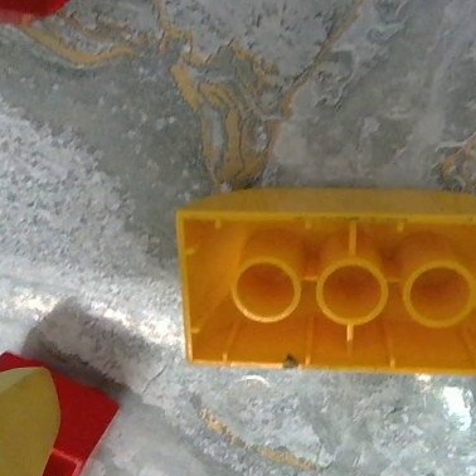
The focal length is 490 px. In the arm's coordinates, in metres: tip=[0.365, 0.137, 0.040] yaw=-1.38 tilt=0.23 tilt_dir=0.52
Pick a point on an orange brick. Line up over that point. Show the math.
Orange brick: pixel (357, 299)
Spot straight below the gripper: (301, 382)
Gap right in the picture ≈ 0.011 m
Gap up in the picture ≈ 0.015 m
Picture right, in the arm's axes = (cos(yaw), sin(yaw)) = (cos(-1.38), sin(-1.38)) = (0.190, -0.982)
Picture up, in the arm's axes = (-sin(yaw), cos(yaw)) = (0.982, 0.190)
Move = gap right × picture right + gap up × picture up = 0.011 × (0.190, -0.982) + 0.015 × (0.982, 0.190) = (0.017, -0.008) m
Goal = tip + move = (0.365, 0.137) + (0.017, -0.008) = (0.382, 0.129) m
Length of the move = √(0.017² + (-0.008)²) = 0.019 m
Lined up before the move (within 0.02 m)? 0.019 < 0.02, so yes
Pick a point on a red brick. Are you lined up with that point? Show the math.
Red brick: pixel (79, 430)
Spot straight below the gripper: (301, 382)
Gap right in the picture ≈ -0.051 m
Gap up in the picture ≈ -0.019 m
Picture right, in the arm's axes = (cos(yaw), sin(yaw)) = (cos(-1.38), sin(-1.38)) = (0.190, -0.982)
Picture up, in the arm's axes = (-sin(yaw), cos(yaw)) = (0.982, 0.190)
Move = gap right × picture right + gap up × picture up = -0.051 × (0.190, -0.982) + (-0.019) × (0.982, 0.190) = (-0.028, 0.046) m
Goal = tip + move = (0.365, 0.137) + (-0.028, 0.046) = (0.337, 0.183) m
Length of the move = √((-0.028)² + 0.046²) = 0.054 m
Lined up (within 0.02 m)? 0.054 ≥ 0.02, so no
